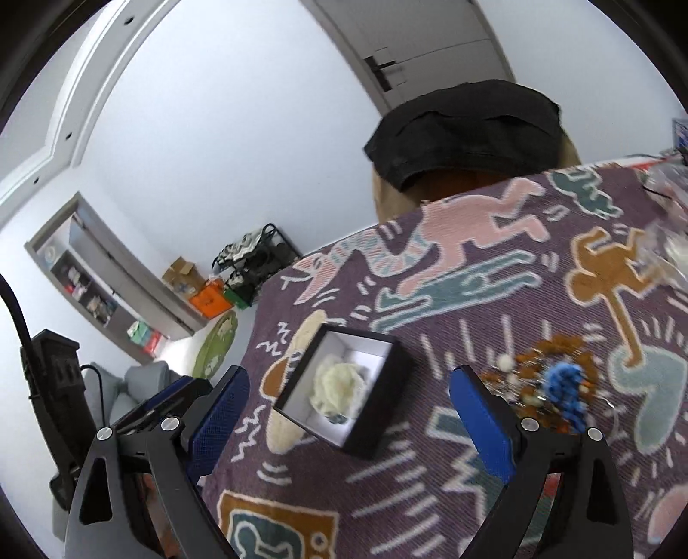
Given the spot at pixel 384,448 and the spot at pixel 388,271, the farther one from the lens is the spot at pixel 388,271.
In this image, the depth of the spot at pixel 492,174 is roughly 479 mm.
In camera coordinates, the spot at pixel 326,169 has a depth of 1556 mm.
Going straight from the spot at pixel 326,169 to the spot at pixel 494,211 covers 1439 mm.
